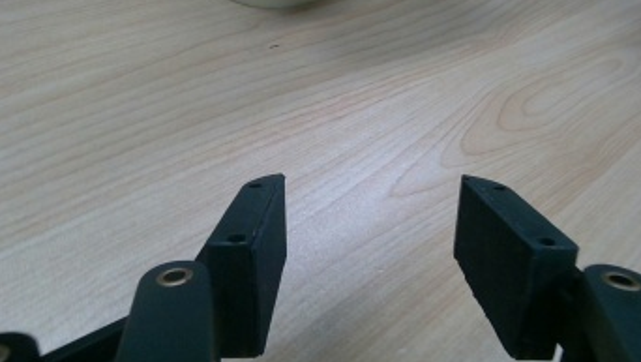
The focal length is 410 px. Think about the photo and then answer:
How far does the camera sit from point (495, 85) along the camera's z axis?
21.9cm

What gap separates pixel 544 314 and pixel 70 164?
0.533 feet

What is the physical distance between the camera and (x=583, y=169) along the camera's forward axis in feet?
0.612

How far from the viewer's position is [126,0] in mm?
229

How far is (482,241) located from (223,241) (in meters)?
0.054

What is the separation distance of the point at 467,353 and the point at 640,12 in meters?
0.319

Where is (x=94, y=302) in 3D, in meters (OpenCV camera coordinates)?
(-0.069, 0.037, 0.126)

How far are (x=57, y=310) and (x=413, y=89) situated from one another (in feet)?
0.576

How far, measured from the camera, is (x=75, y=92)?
0.180 meters

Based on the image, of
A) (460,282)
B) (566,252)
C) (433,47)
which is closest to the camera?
(566,252)

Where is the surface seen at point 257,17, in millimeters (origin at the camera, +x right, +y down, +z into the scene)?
(-36, -93, 234)

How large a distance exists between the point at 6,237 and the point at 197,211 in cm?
6.0

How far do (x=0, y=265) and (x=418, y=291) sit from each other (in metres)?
0.135

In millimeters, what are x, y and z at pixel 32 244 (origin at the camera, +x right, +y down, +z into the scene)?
(-94, 21, 135)

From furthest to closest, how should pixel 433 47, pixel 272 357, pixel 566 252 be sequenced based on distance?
1. pixel 433 47
2. pixel 272 357
3. pixel 566 252

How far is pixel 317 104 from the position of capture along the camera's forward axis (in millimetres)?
194

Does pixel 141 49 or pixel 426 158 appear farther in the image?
pixel 141 49

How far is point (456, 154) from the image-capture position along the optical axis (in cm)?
18.3

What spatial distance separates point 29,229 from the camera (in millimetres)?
138

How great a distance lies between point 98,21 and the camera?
0.704 ft

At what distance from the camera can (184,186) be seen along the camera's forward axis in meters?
0.156

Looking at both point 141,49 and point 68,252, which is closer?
point 68,252
